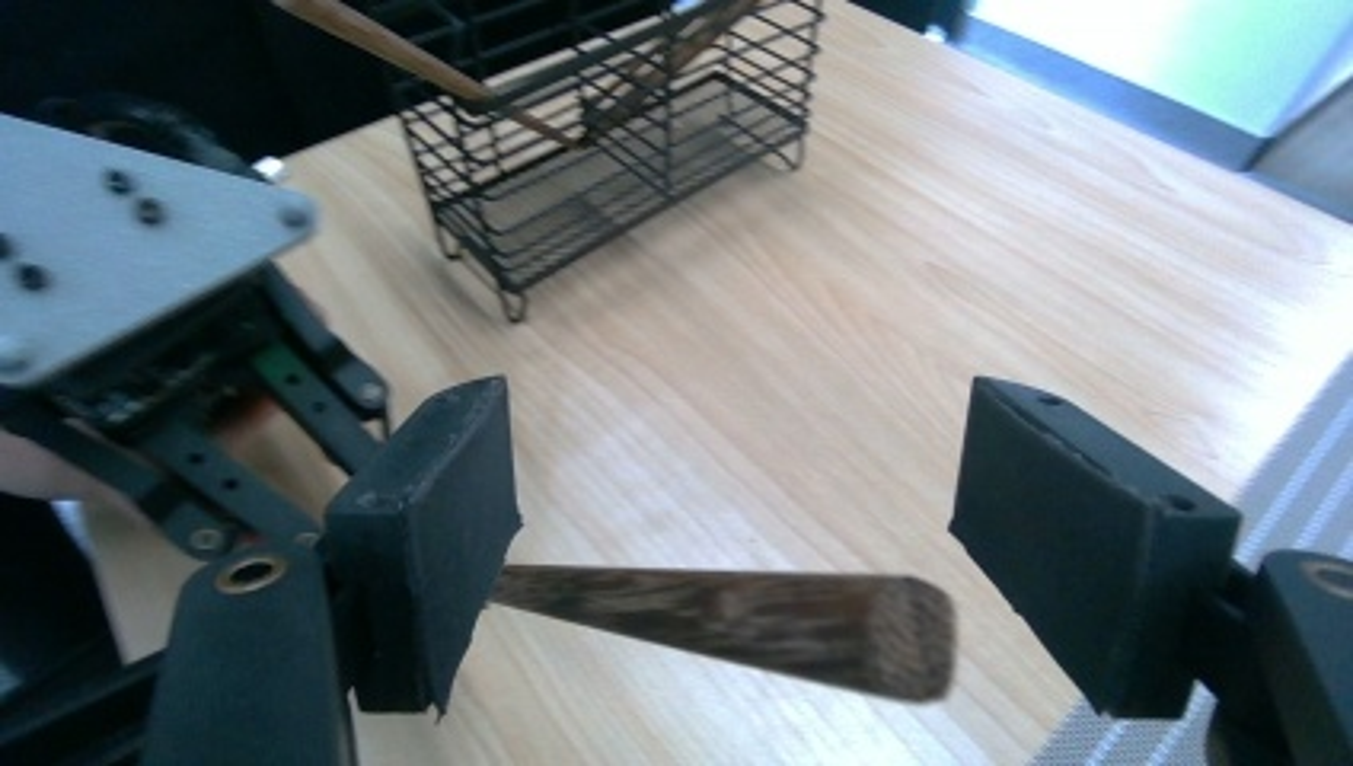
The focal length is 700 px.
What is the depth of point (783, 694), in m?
0.238
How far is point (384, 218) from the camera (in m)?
0.403
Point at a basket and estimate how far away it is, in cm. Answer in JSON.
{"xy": [703, 122], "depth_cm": 45.5}
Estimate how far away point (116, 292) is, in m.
0.145
